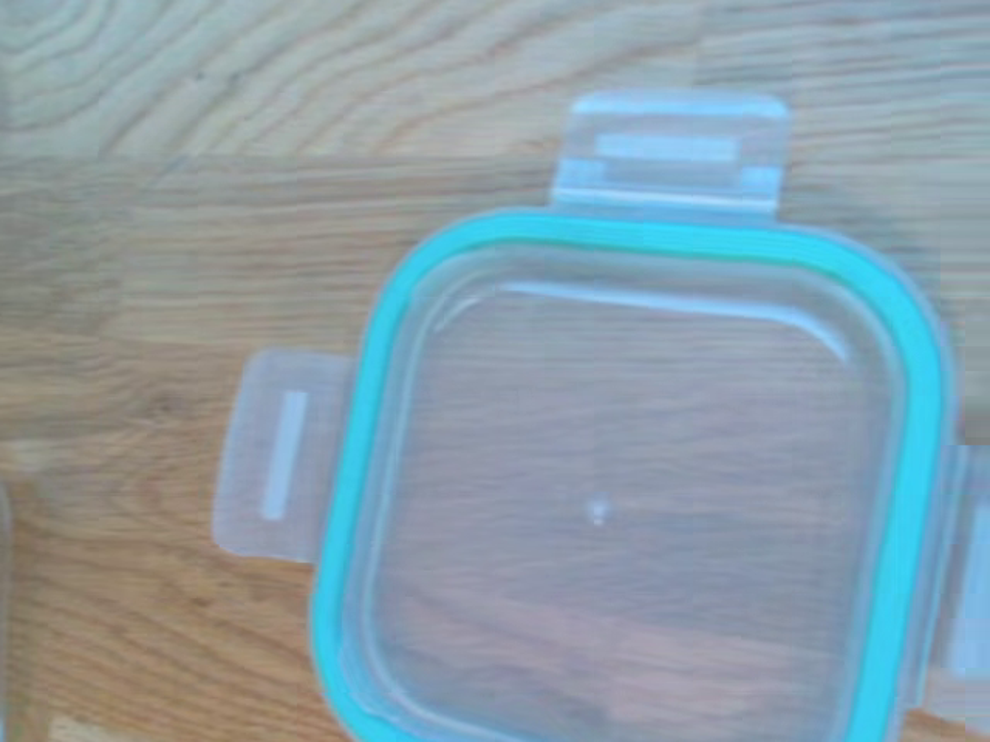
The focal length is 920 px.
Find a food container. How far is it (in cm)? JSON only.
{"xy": [644, 470], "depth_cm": 20.1}
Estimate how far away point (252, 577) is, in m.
0.232
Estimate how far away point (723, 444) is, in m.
0.196
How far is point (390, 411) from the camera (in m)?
0.219
